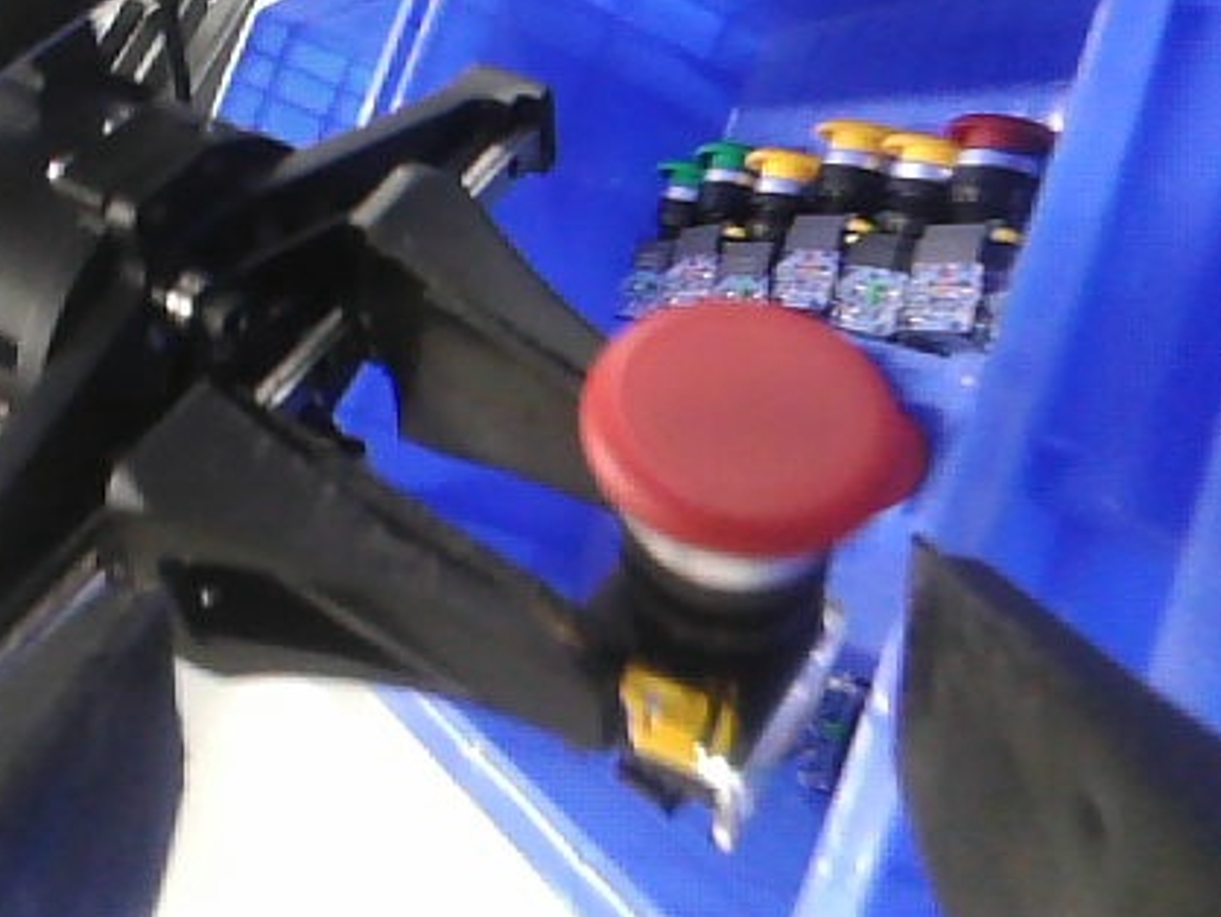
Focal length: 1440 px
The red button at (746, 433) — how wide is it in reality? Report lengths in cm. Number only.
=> 4.1
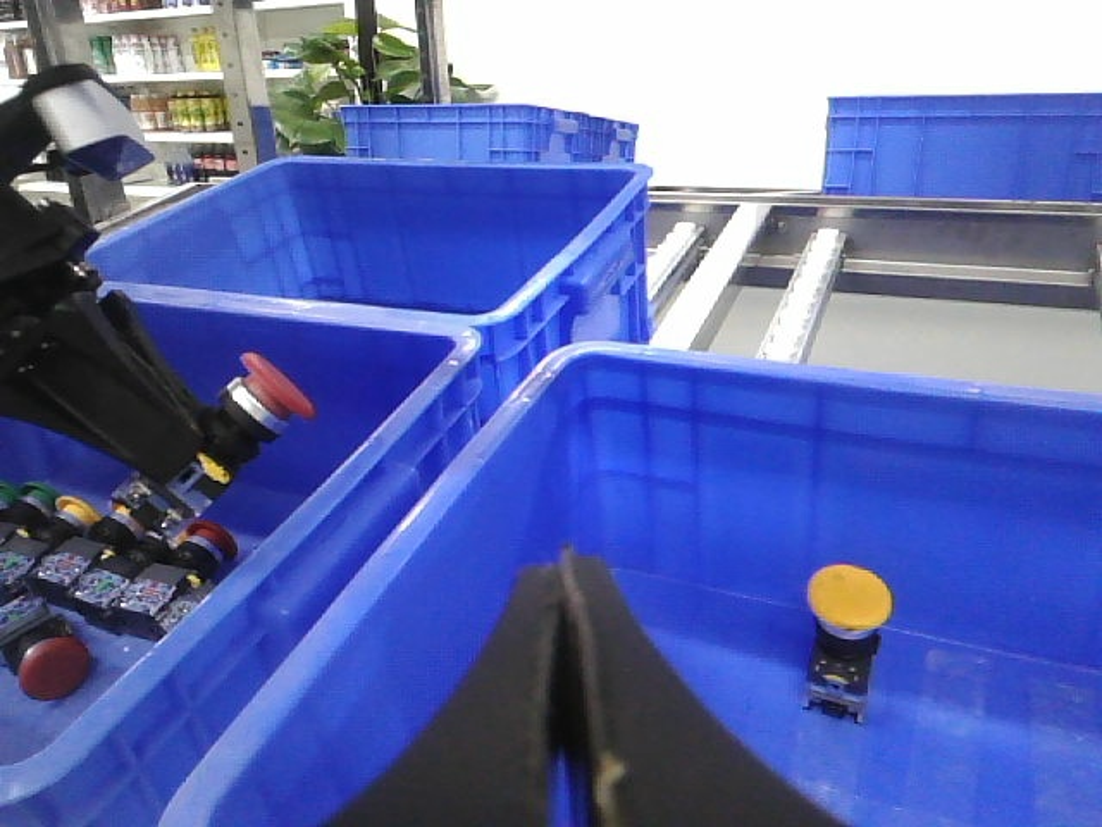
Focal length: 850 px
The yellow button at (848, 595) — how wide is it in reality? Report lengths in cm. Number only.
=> 3.7
